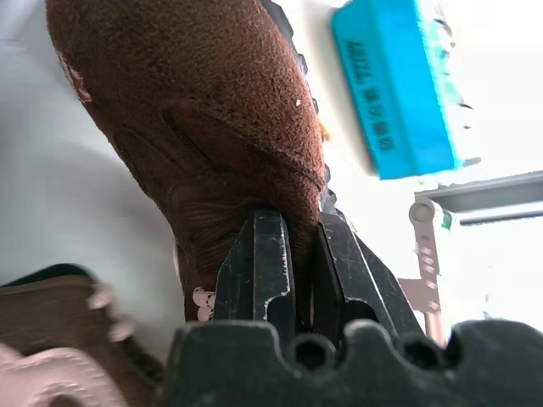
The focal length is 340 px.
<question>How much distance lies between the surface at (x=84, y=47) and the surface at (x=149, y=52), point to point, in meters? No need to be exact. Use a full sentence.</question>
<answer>The segment joining the surface at (x=84, y=47) and the surface at (x=149, y=52) has a length of 0.02 m.</answer>
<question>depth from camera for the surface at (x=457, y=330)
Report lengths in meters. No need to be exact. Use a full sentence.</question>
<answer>Seen from the camera, the surface at (x=457, y=330) lies at a depth of 0.06 m.</answer>
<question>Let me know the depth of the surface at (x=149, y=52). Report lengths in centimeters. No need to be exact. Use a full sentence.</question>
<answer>The camera is separated from the surface at (x=149, y=52) by 7 cm.</answer>
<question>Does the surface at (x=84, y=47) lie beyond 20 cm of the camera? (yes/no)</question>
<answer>no</answer>
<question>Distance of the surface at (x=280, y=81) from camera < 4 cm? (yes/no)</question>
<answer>no</answer>
